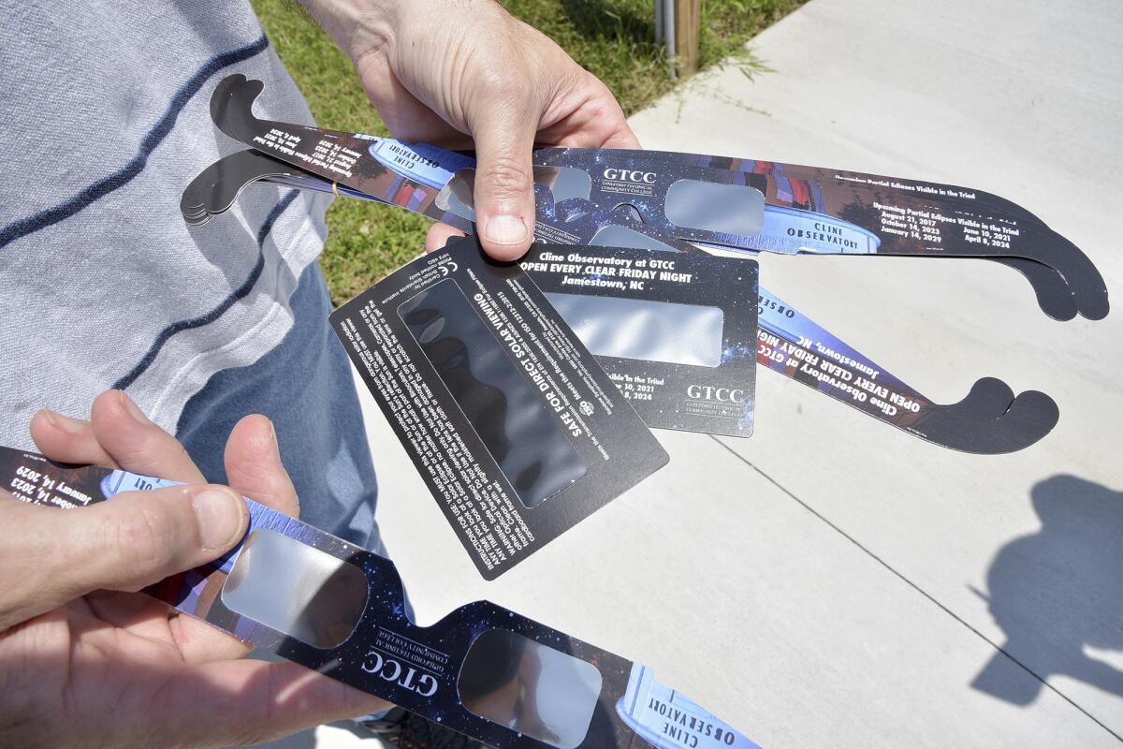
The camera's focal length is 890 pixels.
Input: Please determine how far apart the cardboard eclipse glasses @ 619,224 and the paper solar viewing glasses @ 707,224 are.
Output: about 3.6 centimetres
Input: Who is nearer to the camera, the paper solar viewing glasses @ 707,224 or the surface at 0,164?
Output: the surface at 0,164
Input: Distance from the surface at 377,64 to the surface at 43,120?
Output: about 17.8 centimetres
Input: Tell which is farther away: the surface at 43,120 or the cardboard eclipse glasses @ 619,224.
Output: the cardboard eclipse glasses @ 619,224
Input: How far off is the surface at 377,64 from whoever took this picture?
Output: about 42.5 centimetres
